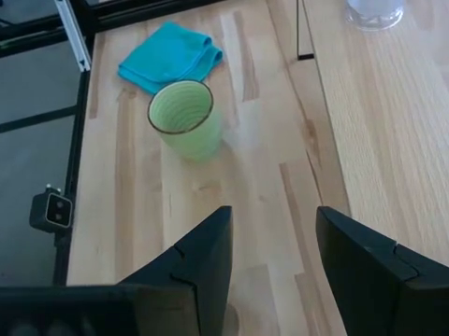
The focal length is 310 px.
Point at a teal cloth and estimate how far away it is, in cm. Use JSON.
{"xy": [176, 56], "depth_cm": 56.2}
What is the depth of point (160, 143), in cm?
49.8
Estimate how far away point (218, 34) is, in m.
0.597
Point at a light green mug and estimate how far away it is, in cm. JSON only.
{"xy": [184, 116], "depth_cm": 42.2}
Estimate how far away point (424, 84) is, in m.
0.300
